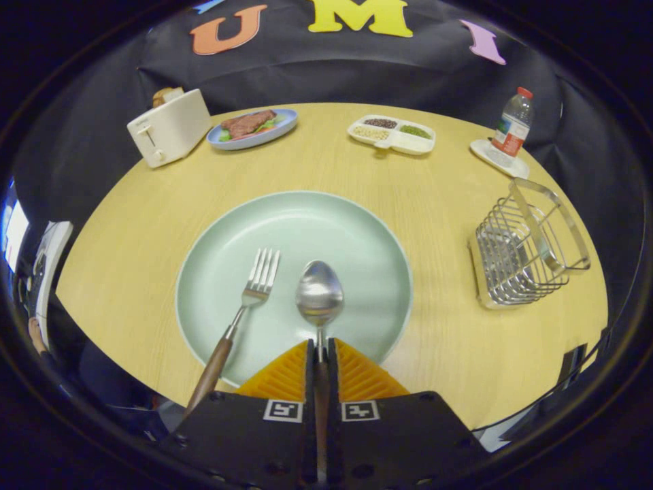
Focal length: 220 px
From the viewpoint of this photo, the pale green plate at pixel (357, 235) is 20.8 cm away.
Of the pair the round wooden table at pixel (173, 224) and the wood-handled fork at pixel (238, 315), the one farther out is the round wooden table.
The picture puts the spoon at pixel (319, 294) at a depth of 16.9 cm.
